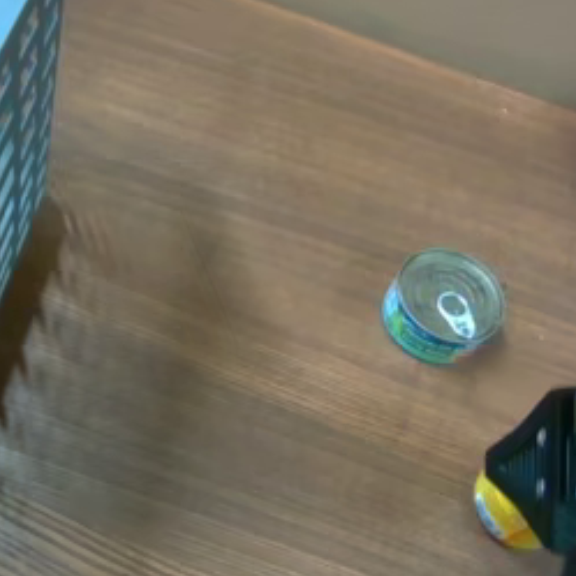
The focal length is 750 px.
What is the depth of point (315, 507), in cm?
45.4
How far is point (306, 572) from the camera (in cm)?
43.4
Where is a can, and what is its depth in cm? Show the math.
Location: (445, 294)
Opposite edges: (419, 358), (470, 256)
Size in the image = √((470 - 419)² + (358 - 256)²) = 114 px
Physical size ≈ 8.2 cm
Distance = focal length × physical size / size in the image = 750 × 8.2 / 114 = 53.9 cm
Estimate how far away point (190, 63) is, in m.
0.64
